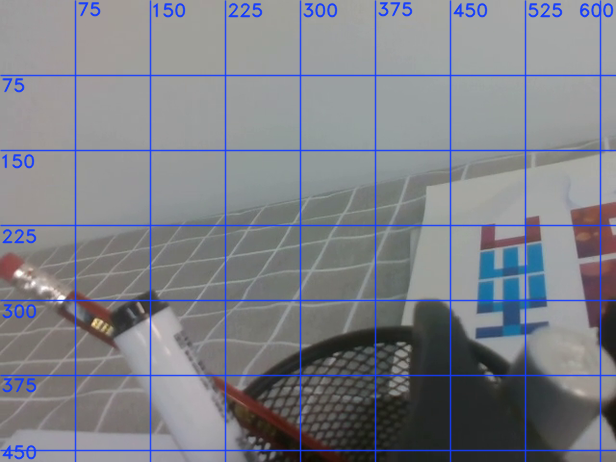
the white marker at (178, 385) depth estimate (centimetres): 14.0
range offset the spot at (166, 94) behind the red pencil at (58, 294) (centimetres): 36.9
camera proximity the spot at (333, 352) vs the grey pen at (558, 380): grey pen at (558, 380)
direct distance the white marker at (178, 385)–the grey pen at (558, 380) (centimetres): 8.6
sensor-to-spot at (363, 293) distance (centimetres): 36.6
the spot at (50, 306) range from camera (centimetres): 15.2
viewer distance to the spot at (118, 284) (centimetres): 52.5
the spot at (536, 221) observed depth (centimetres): 34.2
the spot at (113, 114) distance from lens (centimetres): 55.2
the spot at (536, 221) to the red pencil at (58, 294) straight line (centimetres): 27.8
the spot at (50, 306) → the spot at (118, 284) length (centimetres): 38.6
